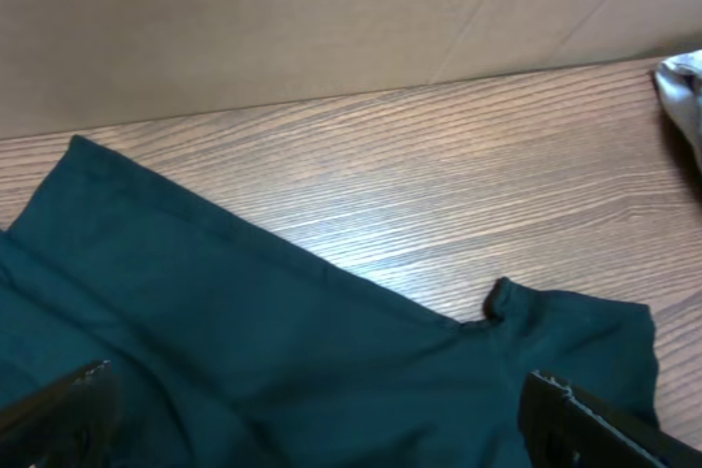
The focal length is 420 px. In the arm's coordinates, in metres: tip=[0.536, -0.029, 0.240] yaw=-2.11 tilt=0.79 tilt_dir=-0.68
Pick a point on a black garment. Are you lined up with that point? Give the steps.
Black garment: at (291, 369)
Where the gripper would land if it went straight down: (275, 379)
Error right in the picture ≈ 0.012 m
Error up in the picture ≈ 0.007 m
Picture right, in the arm's axes = (cos(yaw), sin(yaw)) = (cos(-2.11), sin(-2.11)) = (-0.513, -0.858)
Picture up, in the arm's axes = (-sin(yaw), cos(yaw)) = (0.858, -0.513)
Move = error right × picture right + error up × picture up = 0.012 × (-0.513, -0.858) + 0.007 × (0.858, -0.513) = (0.000, -0.014) m
Target = tip + move = (0.536, -0.029) + (0.000, -0.014) = (0.536, -0.043) m
Length of the move = √(0.000² + (-0.014)²) = 0.014 m
Lined up (within 0.02 m)? 0.014 < 0.02, so yes
